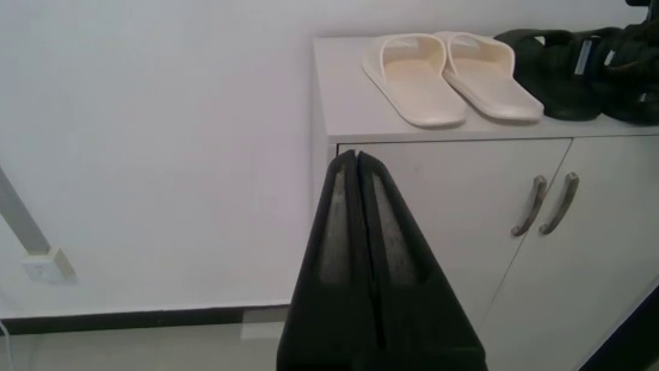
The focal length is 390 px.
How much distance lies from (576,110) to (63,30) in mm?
611

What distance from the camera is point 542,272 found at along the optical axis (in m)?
0.51

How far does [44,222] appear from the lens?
26.96 inches

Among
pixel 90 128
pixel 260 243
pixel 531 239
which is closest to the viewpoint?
pixel 531 239

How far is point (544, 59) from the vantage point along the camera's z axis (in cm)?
42.6

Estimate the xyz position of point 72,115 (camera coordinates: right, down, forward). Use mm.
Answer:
(-382, -105, 569)

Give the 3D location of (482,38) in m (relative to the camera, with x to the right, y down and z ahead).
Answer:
(0.164, -0.157, 0.415)

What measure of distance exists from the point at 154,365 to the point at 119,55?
66.8cm

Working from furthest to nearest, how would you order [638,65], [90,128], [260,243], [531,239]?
[260,243] > [90,128] > [531,239] > [638,65]

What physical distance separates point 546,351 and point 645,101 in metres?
0.47

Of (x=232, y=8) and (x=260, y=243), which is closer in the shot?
(x=232, y=8)

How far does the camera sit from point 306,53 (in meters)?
0.55

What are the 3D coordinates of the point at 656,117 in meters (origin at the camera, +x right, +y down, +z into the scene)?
(0.312, -0.065, 0.371)

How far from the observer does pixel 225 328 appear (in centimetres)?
90.9

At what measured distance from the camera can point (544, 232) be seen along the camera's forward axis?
44.3 cm

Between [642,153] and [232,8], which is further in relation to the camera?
[232,8]

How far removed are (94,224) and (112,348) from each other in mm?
343

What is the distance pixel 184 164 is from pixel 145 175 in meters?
0.07

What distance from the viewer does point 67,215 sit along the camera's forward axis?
26.80 inches

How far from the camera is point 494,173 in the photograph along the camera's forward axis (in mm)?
384

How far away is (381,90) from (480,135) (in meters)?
0.11

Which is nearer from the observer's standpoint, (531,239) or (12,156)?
(531,239)

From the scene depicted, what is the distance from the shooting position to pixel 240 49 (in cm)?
54.0
